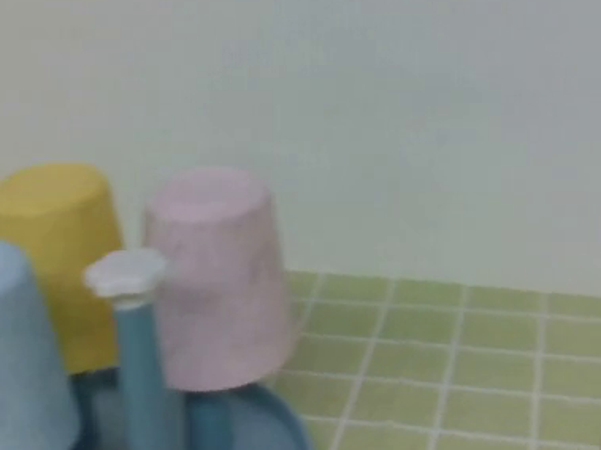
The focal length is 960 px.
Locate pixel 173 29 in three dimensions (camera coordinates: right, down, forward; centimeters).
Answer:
(-8.1, -12.6, 60.9)

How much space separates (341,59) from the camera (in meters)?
0.587

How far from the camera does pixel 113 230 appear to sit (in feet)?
1.465

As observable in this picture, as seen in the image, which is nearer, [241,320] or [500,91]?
[241,320]

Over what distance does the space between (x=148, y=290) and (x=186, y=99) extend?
0.966ft

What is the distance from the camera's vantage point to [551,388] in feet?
1.742

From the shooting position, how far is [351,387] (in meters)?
0.537

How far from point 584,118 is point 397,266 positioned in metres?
0.159

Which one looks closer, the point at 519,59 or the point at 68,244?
the point at 68,244

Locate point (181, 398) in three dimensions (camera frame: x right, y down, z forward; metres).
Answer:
(-0.059, 0.086, 0.481)

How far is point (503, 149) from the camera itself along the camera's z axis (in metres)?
0.588

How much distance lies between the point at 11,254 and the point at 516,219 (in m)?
0.338

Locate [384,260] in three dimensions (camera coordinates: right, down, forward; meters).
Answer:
(0.057, 0.024, 0.646)

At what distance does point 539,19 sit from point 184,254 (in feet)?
0.848

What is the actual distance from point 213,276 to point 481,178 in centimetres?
23.5

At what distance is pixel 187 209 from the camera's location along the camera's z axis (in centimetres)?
41.8

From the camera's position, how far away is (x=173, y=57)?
61.9 centimetres

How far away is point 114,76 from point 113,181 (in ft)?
0.258

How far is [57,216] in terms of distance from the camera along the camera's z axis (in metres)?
0.423

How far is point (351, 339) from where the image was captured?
1.903 feet

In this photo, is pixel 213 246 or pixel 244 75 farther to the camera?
pixel 244 75
